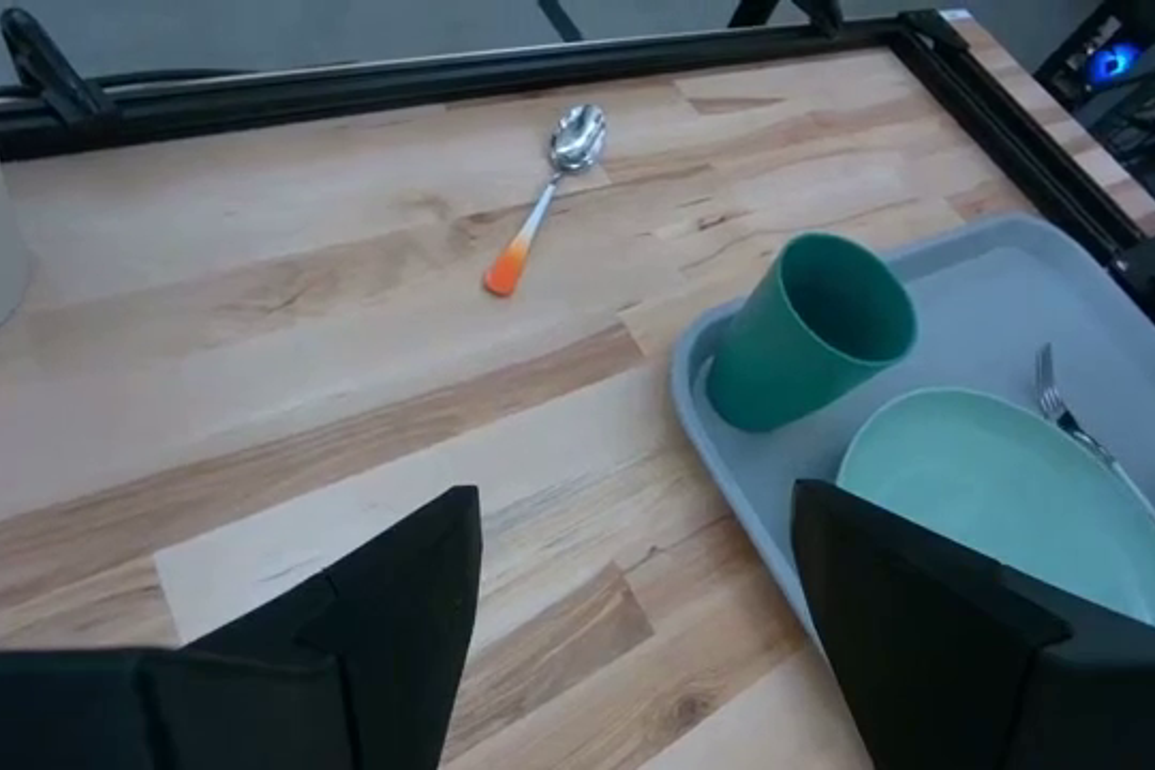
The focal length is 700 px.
Planning a pinch grasp on the cup seen at (848,332): how wide is it?
(A) 3.5 centimetres (B) 7.1 centimetres
B

Find the distance between the cup seen at (848,332) and the spoon seen at (580,131).
(A) 22.4 centimetres (B) 12.9 centimetres
A

Guess the length of the cup seen at (848,332).
(A) 11.3 centimetres (B) 7.3 centimetres
A

At what distance from the camera does the spoon appear?
(A) 21.5 centimetres (B) 47.0 centimetres (C) 102.6 centimetres
B

